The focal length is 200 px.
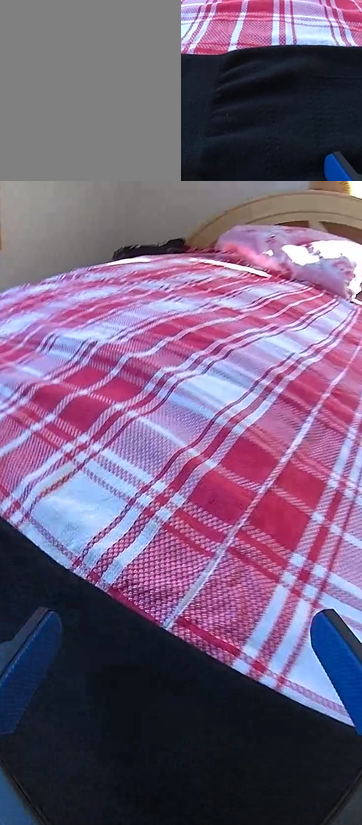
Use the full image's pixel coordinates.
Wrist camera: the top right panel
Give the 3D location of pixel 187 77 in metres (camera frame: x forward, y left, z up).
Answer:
(0.143, 0.064, 0.010)

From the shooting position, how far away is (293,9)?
0.777ft

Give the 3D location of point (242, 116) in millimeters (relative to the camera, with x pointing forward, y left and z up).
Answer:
(120, 17, -16)

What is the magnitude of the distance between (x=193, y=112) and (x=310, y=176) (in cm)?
8.2

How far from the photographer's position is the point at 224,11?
232 mm

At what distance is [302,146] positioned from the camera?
10.8 centimetres

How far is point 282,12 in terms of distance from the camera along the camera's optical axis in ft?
0.760

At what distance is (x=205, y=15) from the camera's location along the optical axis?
0.227 metres

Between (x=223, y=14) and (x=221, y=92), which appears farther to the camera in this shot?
(x=223, y=14)

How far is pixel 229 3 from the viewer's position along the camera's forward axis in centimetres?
24.6

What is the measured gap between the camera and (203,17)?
0.224 metres

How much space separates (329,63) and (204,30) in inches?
5.40

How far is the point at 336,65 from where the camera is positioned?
15.9 cm

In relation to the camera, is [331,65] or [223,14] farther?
[223,14]

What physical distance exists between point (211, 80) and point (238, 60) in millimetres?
27

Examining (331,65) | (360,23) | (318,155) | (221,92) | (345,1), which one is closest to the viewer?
(318,155)

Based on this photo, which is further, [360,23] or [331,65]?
[360,23]

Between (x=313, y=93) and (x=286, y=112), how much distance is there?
27mm

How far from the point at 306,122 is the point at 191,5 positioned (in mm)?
235

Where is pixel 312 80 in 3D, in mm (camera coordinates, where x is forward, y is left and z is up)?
(146, -31, 8)

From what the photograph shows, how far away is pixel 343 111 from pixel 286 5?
0.566 feet

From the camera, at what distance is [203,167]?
0.316 feet

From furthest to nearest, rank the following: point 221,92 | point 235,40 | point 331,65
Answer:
point 235,40 > point 331,65 > point 221,92
